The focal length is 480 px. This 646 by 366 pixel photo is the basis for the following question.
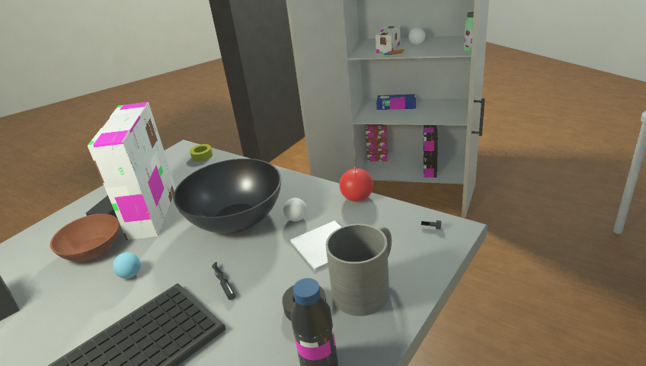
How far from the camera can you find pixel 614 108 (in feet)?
8.33

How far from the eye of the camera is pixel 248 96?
2.21m

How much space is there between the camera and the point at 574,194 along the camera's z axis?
6.410ft

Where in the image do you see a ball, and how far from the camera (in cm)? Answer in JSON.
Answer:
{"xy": [295, 210], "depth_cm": 85.9}

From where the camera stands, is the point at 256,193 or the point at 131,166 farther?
the point at 256,193

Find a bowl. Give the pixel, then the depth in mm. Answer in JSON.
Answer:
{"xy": [85, 237], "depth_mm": 898}

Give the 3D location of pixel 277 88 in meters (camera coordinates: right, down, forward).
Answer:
(-0.222, -0.465, 2.361)

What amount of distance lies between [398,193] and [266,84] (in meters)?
0.81

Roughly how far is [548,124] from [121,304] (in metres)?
2.31

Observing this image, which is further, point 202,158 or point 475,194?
point 475,194

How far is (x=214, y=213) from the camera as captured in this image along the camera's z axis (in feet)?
3.04

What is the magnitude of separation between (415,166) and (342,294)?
1649 millimetres

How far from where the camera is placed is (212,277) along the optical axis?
0.78m

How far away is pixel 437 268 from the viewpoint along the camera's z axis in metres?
0.74

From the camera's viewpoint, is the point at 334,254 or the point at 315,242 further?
the point at 315,242

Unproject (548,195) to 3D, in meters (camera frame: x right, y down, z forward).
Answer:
(0.918, 0.051, 1.964)

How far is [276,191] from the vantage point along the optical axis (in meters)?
0.85

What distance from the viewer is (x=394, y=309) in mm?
683

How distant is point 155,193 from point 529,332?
1136mm
